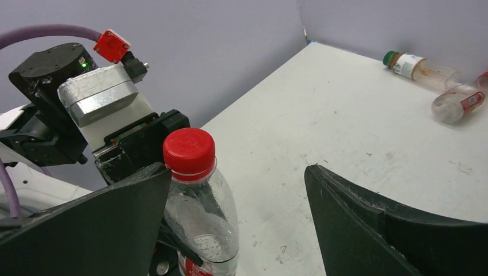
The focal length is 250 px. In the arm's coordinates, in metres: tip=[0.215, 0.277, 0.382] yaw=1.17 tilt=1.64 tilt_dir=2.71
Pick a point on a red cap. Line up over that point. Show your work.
Red cap: pixel (189, 145)
Where the gripper would land: below the image
Offset right in the image: about -0.023 m
Offset up in the image: about 0.011 m
Image right, in the arm's axes = (cos(yaw), sin(yaw)) = (cos(1.17), sin(1.17)) = (0.390, 0.921)
Image up, in the arm's axes = (-sin(yaw), cos(yaw)) = (-0.921, 0.390)
Move = offset right * image right + offset up * image up = -0.023 * (0.390, 0.921) + 0.011 * (-0.921, 0.390) = (-0.019, -0.017) m
Goal = tip + move = (0.215, 0.277) + (-0.019, -0.017) = (0.196, 0.260) m
Distance to move = sqrt((-0.019)^2 + (-0.017)^2) = 0.025 m
Lined up to begin with (within 0.02 m)? 0.025 >= 0.02, so no
